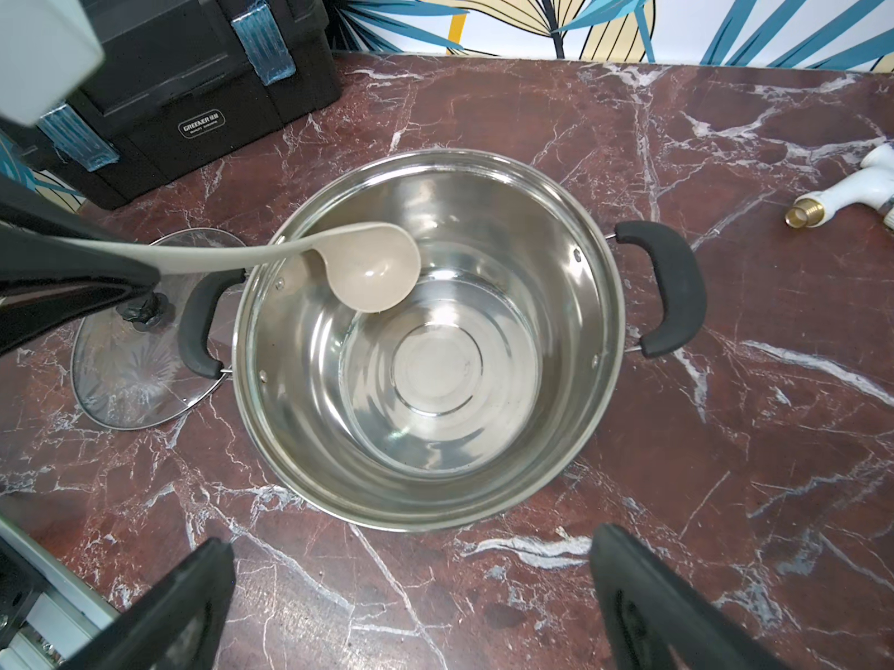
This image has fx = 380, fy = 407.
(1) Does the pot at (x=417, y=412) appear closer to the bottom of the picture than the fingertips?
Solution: no
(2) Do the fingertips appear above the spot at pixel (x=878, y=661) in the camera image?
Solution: yes
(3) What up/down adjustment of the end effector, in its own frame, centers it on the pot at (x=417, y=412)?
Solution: down by 0.128 meters
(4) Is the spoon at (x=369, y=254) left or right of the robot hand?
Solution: left
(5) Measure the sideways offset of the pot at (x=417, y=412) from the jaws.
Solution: right by 0.005 meters
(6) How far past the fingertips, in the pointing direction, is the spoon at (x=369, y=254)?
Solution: approximately 0.267 meters
